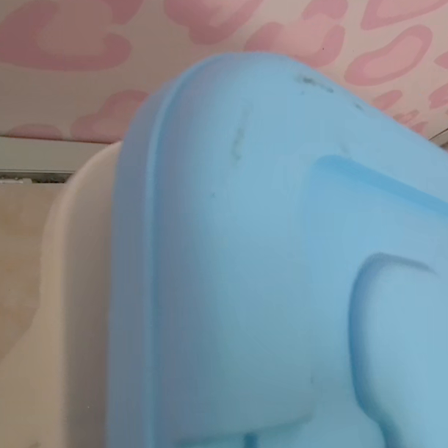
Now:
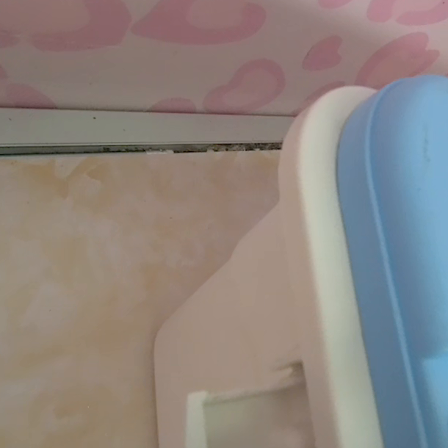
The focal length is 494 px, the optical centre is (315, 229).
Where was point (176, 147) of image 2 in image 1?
[36, 176]
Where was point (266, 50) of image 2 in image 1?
[136, 81]
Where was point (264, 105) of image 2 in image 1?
hidden
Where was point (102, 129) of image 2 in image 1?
out of view
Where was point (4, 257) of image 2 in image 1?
out of view
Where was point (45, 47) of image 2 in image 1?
out of view
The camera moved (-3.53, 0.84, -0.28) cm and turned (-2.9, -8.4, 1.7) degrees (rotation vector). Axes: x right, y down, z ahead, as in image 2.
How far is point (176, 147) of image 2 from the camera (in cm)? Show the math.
Same point in image 1: (36, 176)
Lens distortion: small, but non-square pixels can throw off triangulation
Estimated depth ≈ 32.4 cm
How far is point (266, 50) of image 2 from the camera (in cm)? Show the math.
Same point in image 1: (136, 81)
Lens distortion: small, but non-square pixels can throw off triangulation
Estimated depth ≈ 30.8 cm
